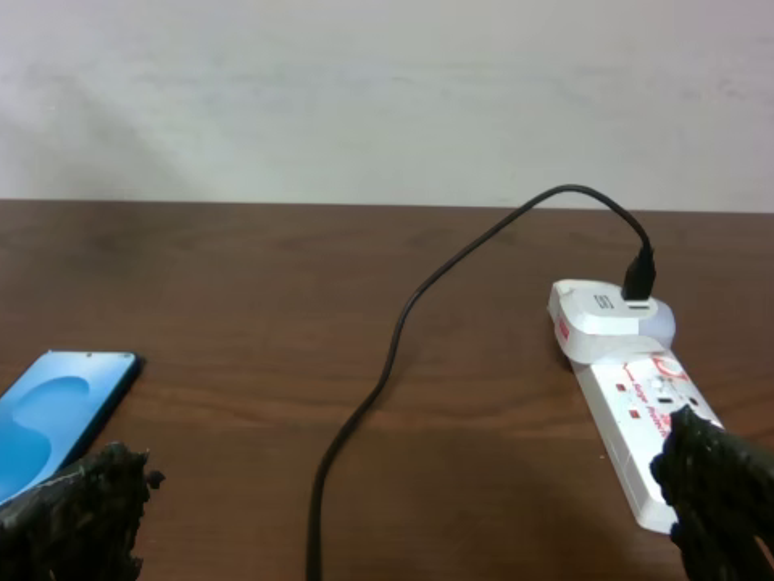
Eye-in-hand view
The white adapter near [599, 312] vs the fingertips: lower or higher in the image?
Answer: Higher.
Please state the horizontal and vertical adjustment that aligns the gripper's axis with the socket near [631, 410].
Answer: Right 14.2 cm and down 11.8 cm.
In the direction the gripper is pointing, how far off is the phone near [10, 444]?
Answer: 16.3 cm.
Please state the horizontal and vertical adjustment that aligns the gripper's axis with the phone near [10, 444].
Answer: Left 21.8 cm and down 13.7 cm.
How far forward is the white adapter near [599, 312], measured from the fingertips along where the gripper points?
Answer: 23.4 cm.
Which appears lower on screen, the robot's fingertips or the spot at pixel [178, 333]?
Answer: The robot's fingertips.
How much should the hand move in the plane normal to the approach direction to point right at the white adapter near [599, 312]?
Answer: Right 13.9 cm and down 8.5 cm.
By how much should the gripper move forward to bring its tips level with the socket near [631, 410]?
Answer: 17.4 cm.
